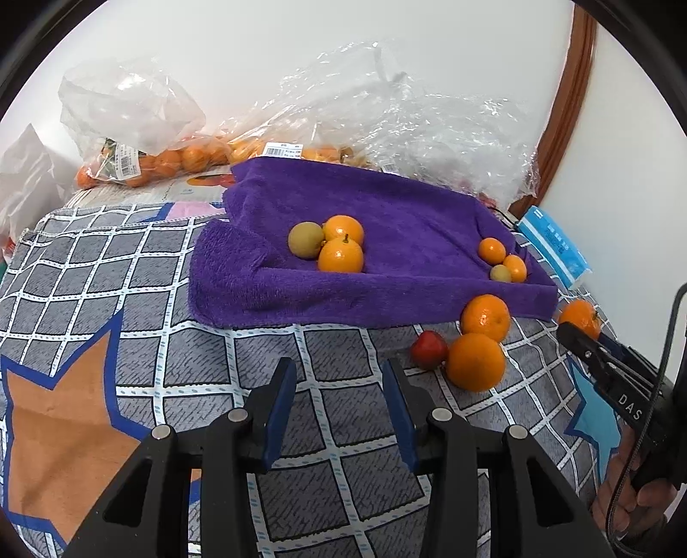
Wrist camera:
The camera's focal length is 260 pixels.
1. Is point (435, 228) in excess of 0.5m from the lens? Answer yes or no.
no
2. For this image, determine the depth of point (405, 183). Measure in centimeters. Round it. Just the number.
32
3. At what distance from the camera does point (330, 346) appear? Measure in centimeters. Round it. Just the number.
16
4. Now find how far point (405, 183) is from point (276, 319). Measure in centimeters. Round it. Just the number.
27
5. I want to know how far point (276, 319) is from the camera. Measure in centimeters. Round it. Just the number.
15
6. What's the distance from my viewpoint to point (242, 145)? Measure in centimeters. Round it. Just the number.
31
